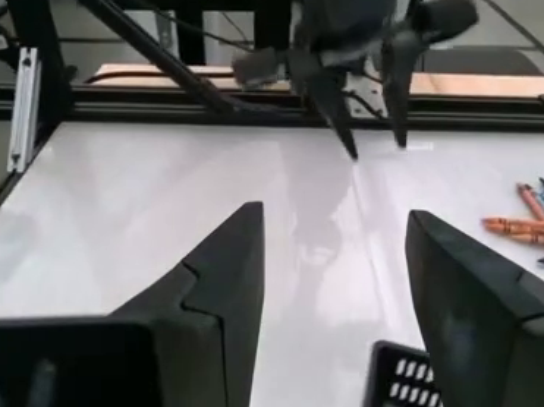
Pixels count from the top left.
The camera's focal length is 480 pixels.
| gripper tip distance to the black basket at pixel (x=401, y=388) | 278 millimetres. |
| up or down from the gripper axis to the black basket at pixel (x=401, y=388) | Down. |
